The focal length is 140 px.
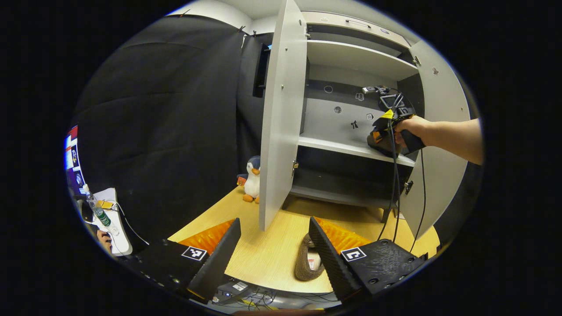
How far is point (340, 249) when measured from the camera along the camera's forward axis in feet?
0.250

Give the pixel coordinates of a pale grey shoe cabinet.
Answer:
(351, 145)

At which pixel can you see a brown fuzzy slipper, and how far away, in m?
(307, 263), 0.260 m

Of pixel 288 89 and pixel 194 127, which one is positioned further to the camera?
pixel 194 127

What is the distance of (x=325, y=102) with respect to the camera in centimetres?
59.4

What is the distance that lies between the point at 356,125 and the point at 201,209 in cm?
104.5

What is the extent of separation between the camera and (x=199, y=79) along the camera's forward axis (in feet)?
1.823

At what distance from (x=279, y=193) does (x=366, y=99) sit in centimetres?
62.9

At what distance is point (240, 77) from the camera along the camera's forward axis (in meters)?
0.786

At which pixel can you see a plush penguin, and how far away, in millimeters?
(253, 179), 582 millimeters

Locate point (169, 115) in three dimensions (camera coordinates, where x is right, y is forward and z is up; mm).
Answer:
(-533, 487, 241)

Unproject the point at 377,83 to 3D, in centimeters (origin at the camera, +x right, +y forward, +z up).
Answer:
(48.9, 46.7, 43.3)

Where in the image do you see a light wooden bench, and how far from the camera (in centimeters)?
(263, 259), 31.0 centimeters

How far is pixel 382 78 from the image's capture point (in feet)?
1.458

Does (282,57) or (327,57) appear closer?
(282,57)

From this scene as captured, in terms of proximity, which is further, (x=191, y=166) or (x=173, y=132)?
(x=191, y=166)

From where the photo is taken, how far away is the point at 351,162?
643 mm

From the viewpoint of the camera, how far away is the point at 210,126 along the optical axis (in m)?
0.718

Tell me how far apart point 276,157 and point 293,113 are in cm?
14.0

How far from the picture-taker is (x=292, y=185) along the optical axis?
0.524 meters

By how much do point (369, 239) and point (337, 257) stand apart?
1.644ft
